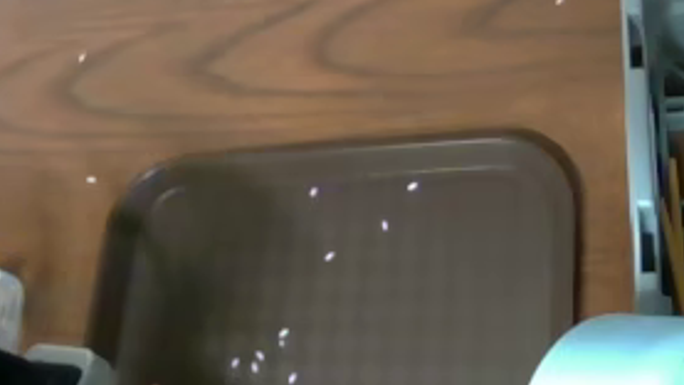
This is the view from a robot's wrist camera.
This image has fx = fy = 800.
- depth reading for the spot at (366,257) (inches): 19
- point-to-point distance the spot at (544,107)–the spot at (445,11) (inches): 4
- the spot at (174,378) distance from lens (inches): 19
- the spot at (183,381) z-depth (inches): 19
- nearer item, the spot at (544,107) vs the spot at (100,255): spot at (544,107)
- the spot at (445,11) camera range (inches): 21
